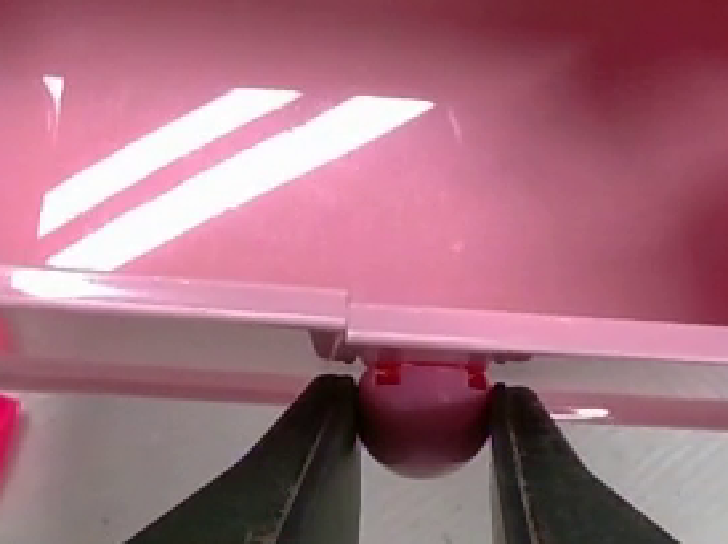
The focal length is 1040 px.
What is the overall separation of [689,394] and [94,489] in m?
0.154

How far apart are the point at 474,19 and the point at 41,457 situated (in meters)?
0.140

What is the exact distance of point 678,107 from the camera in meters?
0.195

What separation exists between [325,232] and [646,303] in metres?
0.059

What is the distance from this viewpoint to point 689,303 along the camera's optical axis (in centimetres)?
18.5

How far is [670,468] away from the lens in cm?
26.7

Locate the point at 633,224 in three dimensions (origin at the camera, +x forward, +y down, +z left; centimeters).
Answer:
(18.8, -0.9, -5.0)

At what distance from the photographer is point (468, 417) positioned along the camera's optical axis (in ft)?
0.441

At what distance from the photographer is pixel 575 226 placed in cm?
18.6

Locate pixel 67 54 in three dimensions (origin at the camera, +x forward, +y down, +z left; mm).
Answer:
(181, -36, 49)

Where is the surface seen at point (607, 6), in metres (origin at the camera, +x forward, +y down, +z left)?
(0.197, -0.051, -0.047)

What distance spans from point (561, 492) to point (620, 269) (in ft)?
0.309

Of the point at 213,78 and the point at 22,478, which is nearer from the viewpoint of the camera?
the point at 213,78

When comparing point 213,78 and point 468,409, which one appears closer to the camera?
point 468,409

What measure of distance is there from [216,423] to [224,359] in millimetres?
125

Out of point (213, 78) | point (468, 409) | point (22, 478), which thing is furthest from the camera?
point (22, 478)

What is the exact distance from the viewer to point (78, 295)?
10.3 centimetres

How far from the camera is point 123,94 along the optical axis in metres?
0.181

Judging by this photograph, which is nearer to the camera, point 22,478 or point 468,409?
point 468,409

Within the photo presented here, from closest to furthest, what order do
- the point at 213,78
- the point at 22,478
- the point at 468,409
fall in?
1. the point at 468,409
2. the point at 213,78
3. the point at 22,478

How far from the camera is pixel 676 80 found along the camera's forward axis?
19.6 centimetres

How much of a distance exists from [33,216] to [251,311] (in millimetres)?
83

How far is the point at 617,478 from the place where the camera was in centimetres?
26.4
